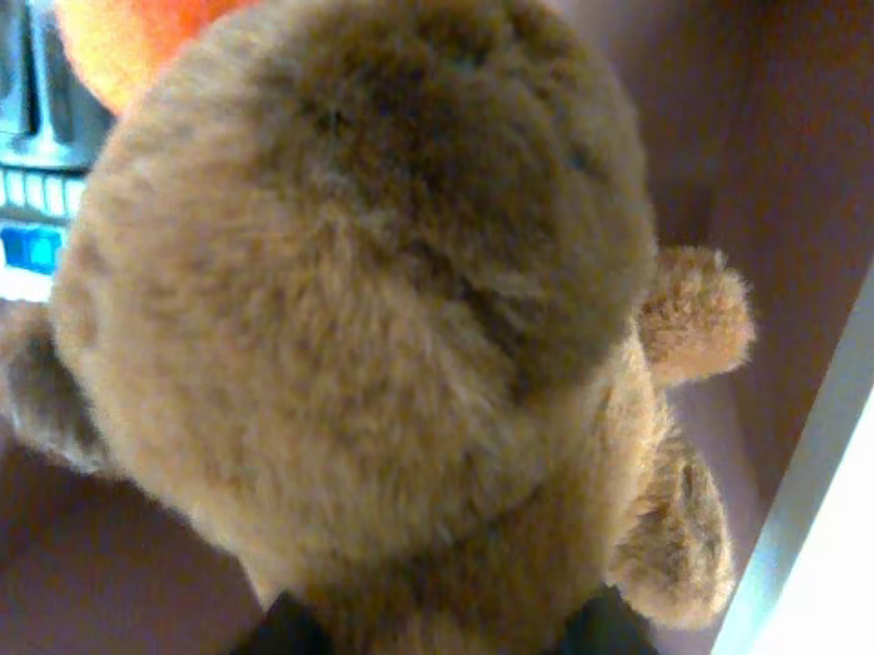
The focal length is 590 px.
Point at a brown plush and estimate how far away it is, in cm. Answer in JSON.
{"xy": [363, 339], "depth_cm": 6.5}
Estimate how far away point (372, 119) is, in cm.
6.6
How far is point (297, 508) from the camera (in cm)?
6.7
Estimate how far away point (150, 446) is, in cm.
7.0
